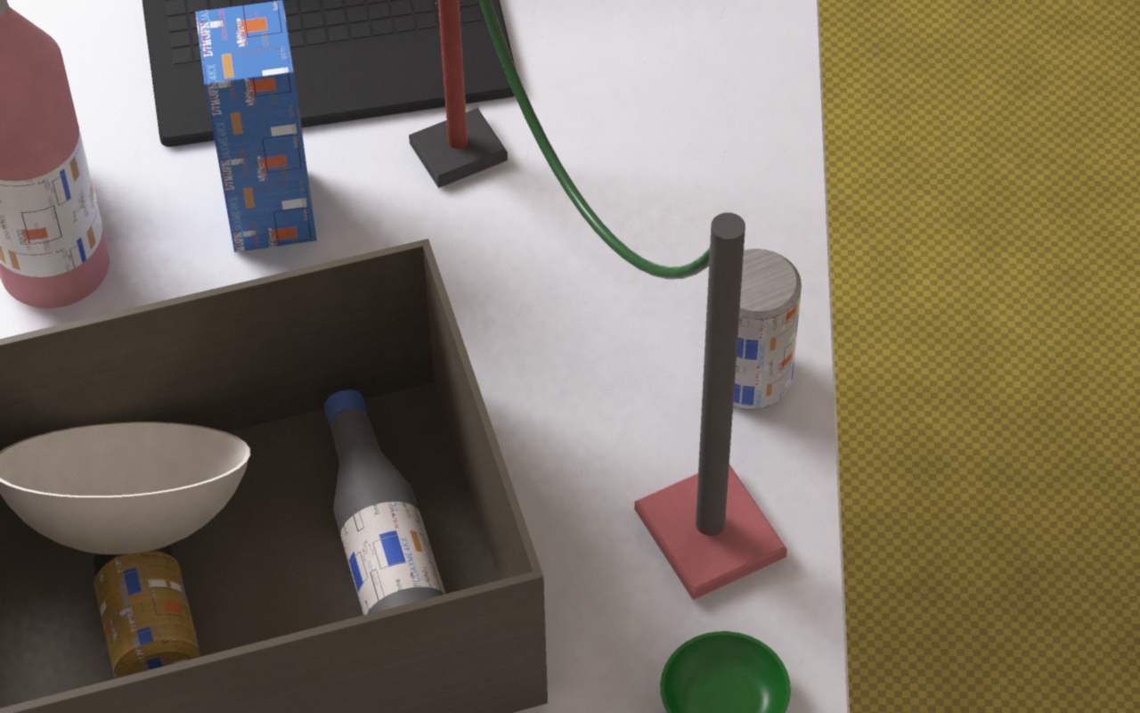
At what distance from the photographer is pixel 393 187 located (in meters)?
2.191

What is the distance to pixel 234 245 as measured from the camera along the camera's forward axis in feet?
7.034

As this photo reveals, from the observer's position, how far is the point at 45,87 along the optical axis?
1.942m

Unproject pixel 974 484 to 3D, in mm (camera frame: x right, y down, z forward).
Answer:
(427, 135, 2826)

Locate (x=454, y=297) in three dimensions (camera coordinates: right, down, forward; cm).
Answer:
(-9.1, -4.7, 212.3)

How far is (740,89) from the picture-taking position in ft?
7.387

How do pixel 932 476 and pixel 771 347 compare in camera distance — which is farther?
pixel 932 476

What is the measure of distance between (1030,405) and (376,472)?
1.137 metres

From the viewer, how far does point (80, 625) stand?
1942 mm

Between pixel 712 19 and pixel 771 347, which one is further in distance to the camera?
pixel 712 19

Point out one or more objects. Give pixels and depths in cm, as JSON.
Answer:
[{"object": "bowl", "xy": [122, 472], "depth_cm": 197.6}, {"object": "bottle", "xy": [378, 515], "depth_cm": 192.1}]

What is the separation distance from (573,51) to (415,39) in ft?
0.440

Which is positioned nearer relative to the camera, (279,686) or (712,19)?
(279,686)

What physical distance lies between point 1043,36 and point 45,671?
1.710 m

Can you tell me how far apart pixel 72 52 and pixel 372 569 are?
630 millimetres

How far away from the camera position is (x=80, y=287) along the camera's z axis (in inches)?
83.20

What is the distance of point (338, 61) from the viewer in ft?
7.409

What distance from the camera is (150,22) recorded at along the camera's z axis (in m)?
2.287
